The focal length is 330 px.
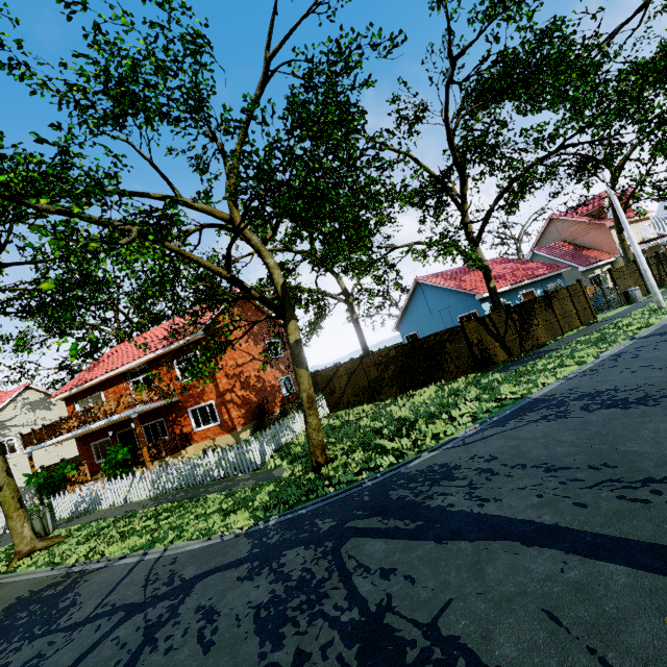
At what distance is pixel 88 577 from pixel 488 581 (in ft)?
29.6

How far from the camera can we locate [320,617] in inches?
158

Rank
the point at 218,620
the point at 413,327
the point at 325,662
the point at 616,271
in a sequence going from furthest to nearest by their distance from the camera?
the point at 413,327 > the point at 616,271 > the point at 218,620 > the point at 325,662

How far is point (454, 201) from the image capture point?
18.4m

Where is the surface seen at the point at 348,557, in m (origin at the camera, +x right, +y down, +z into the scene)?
(0.23, 3.38, 5.04)

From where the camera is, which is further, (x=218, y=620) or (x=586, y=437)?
(x=586, y=437)

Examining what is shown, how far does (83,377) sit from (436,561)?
2645cm

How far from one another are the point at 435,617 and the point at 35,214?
12.3m

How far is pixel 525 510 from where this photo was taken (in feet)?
15.4

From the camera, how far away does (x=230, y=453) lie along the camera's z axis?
40.3ft

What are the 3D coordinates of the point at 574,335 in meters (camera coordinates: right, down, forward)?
(12.45, 0.08, 17.20)

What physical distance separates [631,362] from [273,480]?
11.2 meters

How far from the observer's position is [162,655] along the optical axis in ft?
14.2

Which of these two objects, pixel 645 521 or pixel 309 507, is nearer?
pixel 645 521

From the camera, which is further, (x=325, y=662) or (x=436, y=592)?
(x=436, y=592)

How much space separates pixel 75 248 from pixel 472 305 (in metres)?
22.5

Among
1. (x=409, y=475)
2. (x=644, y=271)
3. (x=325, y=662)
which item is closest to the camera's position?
(x=325, y=662)

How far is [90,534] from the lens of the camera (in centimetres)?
1098

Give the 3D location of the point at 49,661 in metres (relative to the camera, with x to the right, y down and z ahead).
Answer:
(-4.29, 4.95, 5.04)

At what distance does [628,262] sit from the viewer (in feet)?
85.3

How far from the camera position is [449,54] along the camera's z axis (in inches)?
492

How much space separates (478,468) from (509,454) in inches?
27.5

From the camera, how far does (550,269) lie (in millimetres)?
26406
